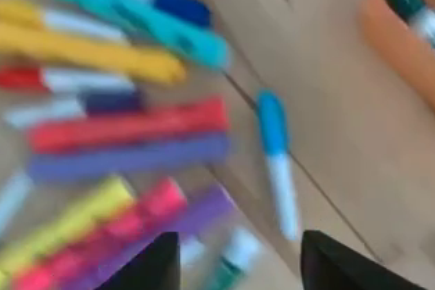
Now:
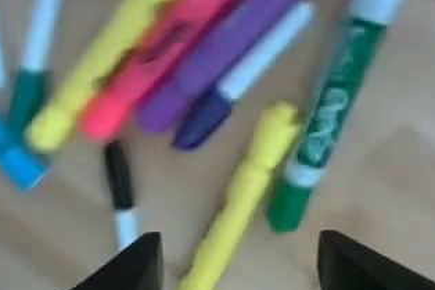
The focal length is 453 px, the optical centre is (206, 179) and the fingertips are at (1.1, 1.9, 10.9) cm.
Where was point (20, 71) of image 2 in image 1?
out of view
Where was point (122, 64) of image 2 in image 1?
[60, 250]
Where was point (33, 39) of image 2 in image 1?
out of view
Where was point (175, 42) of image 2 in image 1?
[103, 246]
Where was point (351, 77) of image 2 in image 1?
out of view
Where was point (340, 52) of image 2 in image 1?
[212, 279]
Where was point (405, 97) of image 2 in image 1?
out of view
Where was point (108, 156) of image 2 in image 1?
out of view
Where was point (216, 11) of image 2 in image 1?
[137, 235]
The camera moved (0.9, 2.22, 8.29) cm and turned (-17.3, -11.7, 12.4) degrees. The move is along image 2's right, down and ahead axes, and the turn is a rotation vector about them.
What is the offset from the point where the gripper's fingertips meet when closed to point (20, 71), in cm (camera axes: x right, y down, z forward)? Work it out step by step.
Match in image 1: out of view, so can't triangulate
Depth ≈ 22.2 cm
Right of the camera = (x - centre x) × depth / focal length = (20 - 206) × 22.2 / 453 = -9.1 cm
Down from the camera = (y - centre y) × depth / focal length = (71 - 179) × 22.2 / 453 = -5.3 cm
From the fingertips = (right, down, depth) - fingertips = (-9.1, -5.3, 22.2) - (1.1, 1.9, 10.9) = (-10.2, -7.2, 11.3) cm
Between the fingers? no
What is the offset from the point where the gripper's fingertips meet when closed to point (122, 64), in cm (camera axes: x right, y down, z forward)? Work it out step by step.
Match in image 1: (60, 250)
Lens distortion: small
Without the rotation = (60, 250) rotated by (17.3, 11.7, -12.4) degrees = (161, 131)
Parallax in y = 131 - 64 = 67 px
Pixels from centre = 131 - 179 = -48 px
Depth = (focal length × move down - pixels from centre × move ahead) / parallax = (453 × 2.22 - (-48) × 8.29) / 67 = (1005.66 - (-397.92)) / 67 = 1403.58 / 67 = 20.9 cm
Right of the camera = (x - centre x) × depth / focal length = (122 - 206) × 20.9 / 453 = -3.9 cm
Down from the camera = (y - centre y) × depth / focal length = (64 - 179) × 20.9 / 453 = -5.3 cm
From the fingertips = (right, down, depth) - fingertips = (-3.9, -5.3, 20.9) - (1.1, 1.9, 10.9) = (-5.0, -7.2, 10.0) cm
Between the fingers? no
